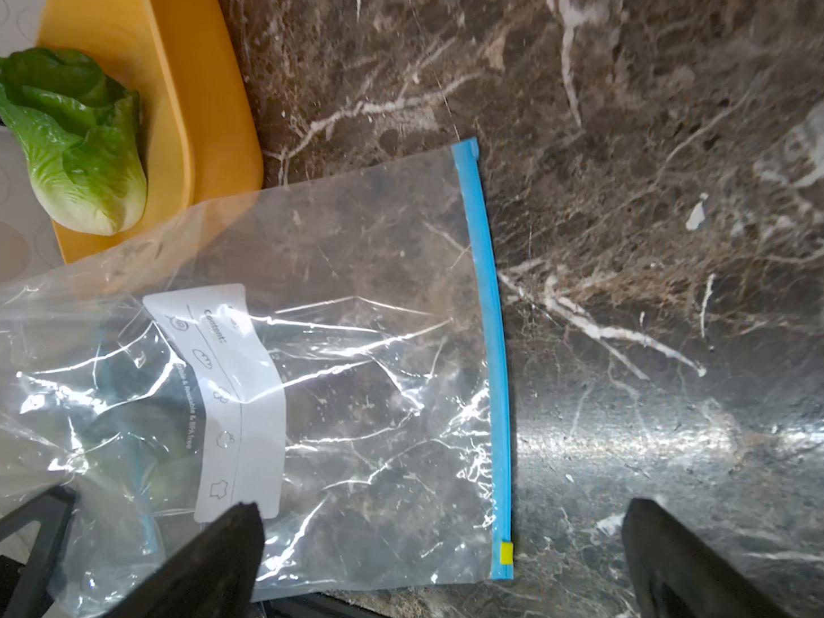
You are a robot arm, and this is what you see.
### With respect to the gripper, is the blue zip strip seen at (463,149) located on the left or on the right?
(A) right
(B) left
(A)

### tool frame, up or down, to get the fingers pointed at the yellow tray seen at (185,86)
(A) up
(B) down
(A)

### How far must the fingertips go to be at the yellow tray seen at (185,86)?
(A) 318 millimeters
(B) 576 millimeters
(A)

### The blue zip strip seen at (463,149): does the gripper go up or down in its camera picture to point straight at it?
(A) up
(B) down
(A)

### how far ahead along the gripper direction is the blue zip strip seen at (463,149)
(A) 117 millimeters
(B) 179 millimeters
(B)

